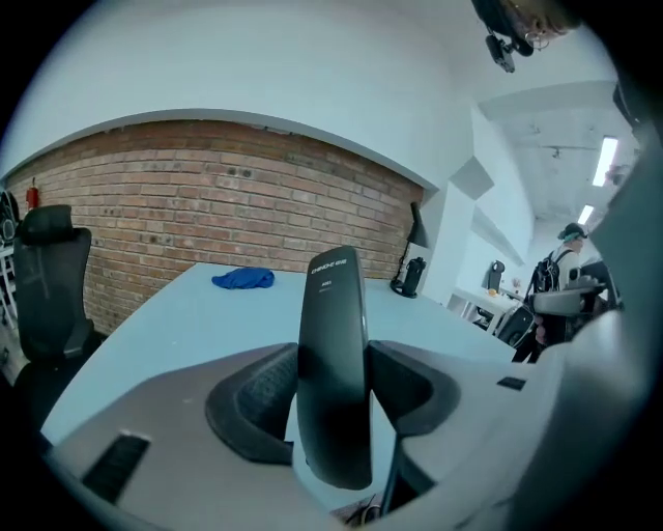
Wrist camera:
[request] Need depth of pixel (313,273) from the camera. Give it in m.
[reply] 0.132m, roughly.
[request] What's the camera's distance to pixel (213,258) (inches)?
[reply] 25.2in.
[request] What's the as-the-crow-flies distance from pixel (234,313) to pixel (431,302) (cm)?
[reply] Best guess: 87.9cm.
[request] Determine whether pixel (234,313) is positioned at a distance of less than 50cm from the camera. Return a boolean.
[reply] true
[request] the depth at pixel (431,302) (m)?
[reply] Close to 0.738m.
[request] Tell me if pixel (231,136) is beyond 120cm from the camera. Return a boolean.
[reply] false
